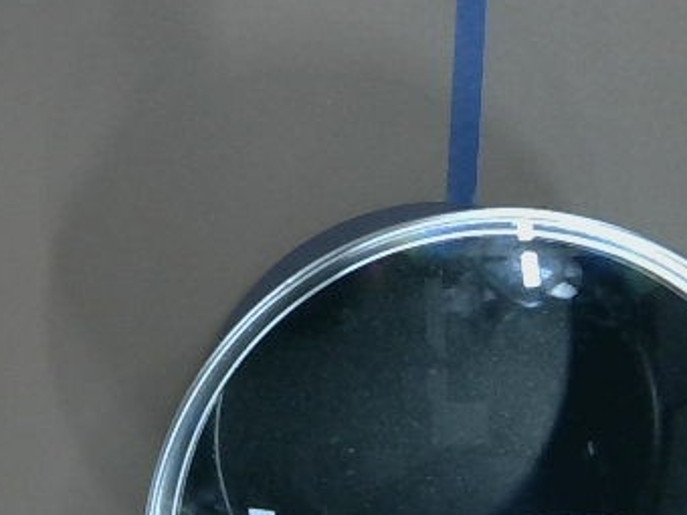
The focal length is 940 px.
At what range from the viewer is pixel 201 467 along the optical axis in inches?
9.33

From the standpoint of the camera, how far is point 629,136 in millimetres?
324

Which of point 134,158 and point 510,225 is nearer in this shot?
point 510,225

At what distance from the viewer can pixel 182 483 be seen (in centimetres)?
23.3

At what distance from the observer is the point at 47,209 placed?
12.10 inches

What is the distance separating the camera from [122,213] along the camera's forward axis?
310 millimetres

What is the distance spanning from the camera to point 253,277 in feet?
1.043

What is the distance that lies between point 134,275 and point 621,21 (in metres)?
0.184

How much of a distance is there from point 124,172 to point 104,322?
0.051 meters

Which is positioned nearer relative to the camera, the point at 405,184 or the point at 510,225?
the point at 510,225

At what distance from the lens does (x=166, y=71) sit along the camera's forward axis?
304 mm

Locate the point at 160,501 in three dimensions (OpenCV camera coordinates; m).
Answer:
(-0.045, 0.060, 0.233)

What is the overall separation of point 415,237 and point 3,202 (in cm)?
15.0

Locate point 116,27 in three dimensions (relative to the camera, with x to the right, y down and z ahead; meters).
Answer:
(-0.075, -0.076, 0.300)

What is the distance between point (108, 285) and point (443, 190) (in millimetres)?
118

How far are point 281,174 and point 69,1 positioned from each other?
0.298 feet

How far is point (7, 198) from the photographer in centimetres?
30.5

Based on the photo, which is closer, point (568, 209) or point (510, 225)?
point (510, 225)

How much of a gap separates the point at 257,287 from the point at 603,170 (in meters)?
0.123

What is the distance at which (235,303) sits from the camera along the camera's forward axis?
1.045 ft

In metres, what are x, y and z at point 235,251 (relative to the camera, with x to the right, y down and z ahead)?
(-0.037, -0.002, 0.316)
